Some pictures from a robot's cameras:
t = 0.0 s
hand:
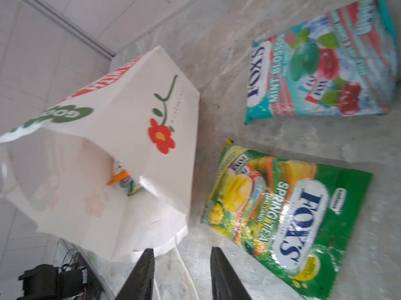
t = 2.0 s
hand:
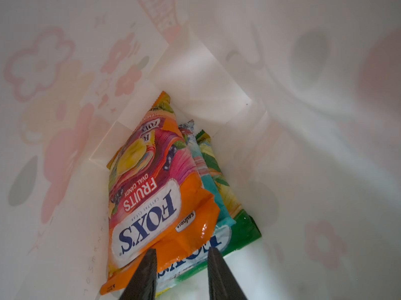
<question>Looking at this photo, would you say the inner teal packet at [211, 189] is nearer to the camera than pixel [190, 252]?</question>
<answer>No</answer>
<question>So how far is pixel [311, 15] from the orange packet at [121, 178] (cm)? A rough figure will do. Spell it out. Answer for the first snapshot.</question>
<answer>Thirty-nine centimetres</answer>
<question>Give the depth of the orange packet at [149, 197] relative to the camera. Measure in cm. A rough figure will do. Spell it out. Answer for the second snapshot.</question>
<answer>Sixteen centimetres</answer>
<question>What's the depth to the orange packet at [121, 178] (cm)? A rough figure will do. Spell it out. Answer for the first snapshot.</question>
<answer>Thirty-two centimetres</answer>
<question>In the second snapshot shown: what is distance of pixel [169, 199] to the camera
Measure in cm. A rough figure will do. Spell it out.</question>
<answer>Fifteen centimetres</answer>
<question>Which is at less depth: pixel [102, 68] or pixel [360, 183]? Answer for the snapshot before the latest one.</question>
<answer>Pixel [360, 183]</answer>
